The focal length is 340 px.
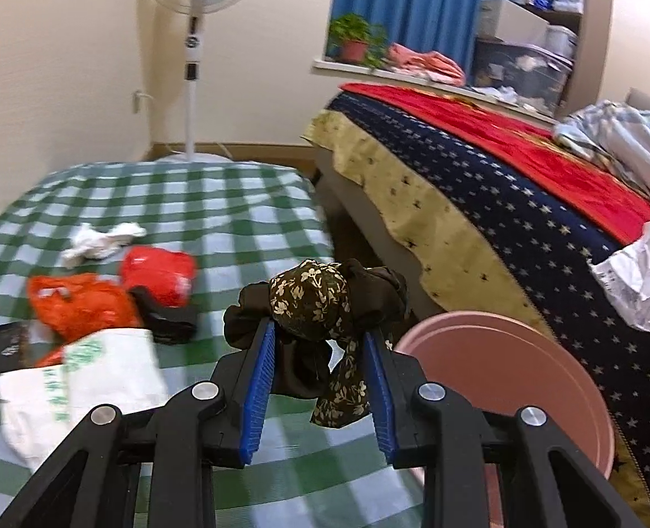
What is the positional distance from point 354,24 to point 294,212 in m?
1.583

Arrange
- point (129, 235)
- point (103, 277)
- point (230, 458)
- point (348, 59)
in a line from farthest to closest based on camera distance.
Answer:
1. point (348, 59)
2. point (129, 235)
3. point (103, 277)
4. point (230, 458)

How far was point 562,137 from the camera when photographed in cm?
77.0

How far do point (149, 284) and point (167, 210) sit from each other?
0.189 metres

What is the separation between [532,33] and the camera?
1.724 meters

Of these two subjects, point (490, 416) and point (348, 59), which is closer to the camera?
point (490, 416)

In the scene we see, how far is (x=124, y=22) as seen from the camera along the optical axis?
0.732 metres

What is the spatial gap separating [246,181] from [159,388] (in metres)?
0.377

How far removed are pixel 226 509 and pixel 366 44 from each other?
1.952 metres

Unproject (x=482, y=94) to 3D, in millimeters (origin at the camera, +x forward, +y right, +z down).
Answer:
(1694, 936, -983)

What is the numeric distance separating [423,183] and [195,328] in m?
0.464

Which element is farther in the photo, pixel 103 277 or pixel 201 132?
pixel 201 132

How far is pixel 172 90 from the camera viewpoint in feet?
4.154

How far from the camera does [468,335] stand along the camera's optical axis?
1.153ft

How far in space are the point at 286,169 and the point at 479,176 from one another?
12.08 inches

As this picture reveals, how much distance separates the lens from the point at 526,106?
5.939 ft

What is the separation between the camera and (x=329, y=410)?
11.9 cm

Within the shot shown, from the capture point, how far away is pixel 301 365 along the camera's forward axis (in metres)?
0.118

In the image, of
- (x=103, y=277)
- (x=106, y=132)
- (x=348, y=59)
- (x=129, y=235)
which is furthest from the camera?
(x=348, y=59)

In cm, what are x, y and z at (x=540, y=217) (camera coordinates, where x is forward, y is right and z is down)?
(35.4, 26.0, -5.2)

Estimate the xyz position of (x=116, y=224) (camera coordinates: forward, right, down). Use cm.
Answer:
(38.0, -26.6, -4.7)

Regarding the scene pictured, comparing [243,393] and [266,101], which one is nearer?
[243,393]

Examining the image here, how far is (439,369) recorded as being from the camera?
0.352 metres
